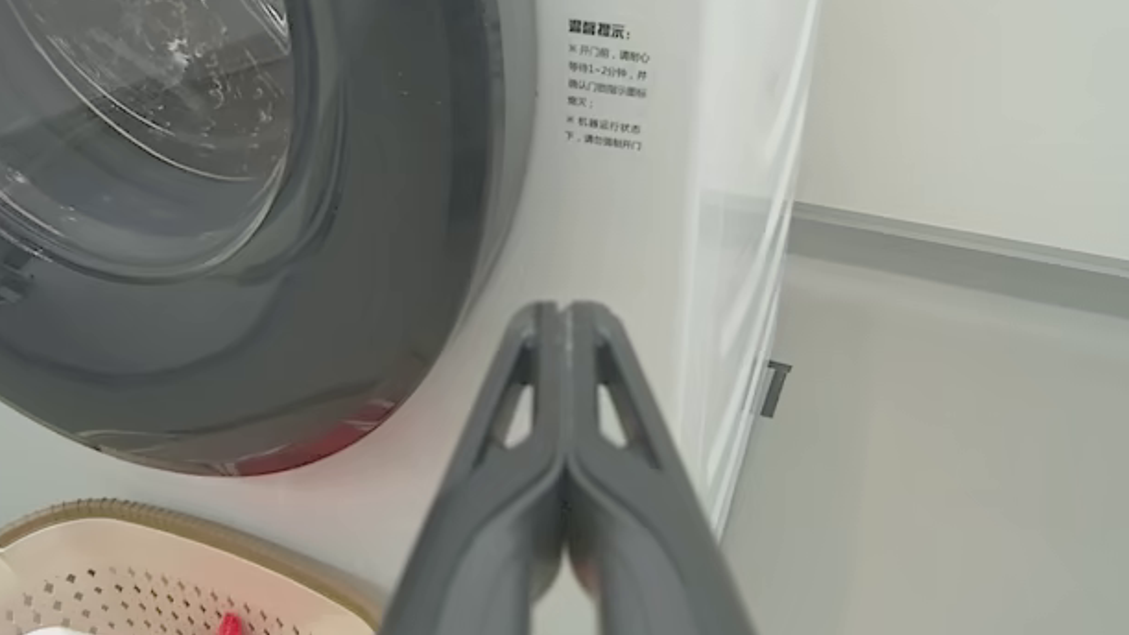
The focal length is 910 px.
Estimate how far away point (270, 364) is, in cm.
41.0
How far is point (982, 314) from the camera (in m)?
0.984
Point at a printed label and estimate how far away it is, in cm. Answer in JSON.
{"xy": [607, 87], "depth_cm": 32.6}
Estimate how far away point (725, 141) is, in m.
0.365
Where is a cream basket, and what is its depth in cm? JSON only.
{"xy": [131, 573], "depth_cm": 56.1}
